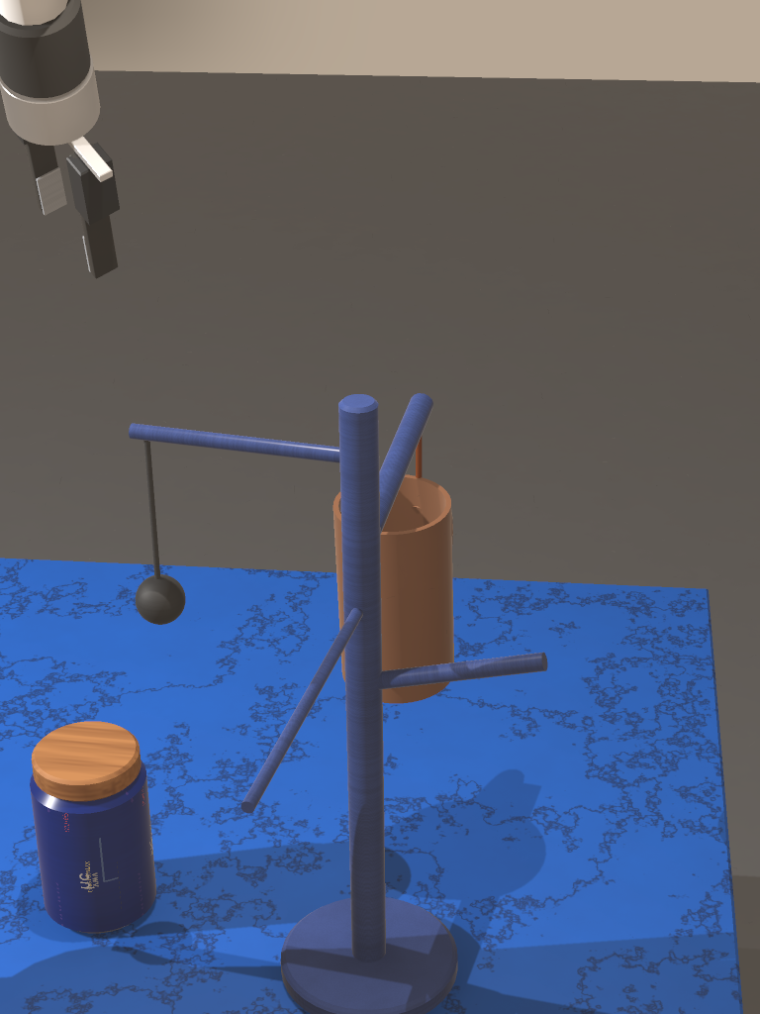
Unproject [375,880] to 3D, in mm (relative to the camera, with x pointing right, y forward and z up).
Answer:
(-2, 1077, -208)

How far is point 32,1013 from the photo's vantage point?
3.580 ft

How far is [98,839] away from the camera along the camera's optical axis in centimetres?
111.0

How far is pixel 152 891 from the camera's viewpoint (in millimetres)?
1161

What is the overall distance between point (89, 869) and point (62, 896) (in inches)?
1.17

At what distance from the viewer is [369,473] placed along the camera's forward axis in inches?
37.61

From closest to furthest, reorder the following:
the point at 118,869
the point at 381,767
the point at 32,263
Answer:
the point at 381,767, the point at 118,869, the point at 32,263

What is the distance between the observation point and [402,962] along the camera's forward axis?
1.10m

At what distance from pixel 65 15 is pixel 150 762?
1.621 feet

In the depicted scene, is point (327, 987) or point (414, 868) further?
point (414, 868)

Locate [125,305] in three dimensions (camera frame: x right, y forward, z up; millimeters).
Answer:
(-492, 3731, 389)

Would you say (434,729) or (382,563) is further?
(434,729)

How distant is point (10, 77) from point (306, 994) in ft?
1.82

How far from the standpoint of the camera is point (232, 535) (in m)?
2.93

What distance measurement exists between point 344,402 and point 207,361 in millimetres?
2576

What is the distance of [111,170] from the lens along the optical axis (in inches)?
45.82

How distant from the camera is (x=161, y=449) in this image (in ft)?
10.46
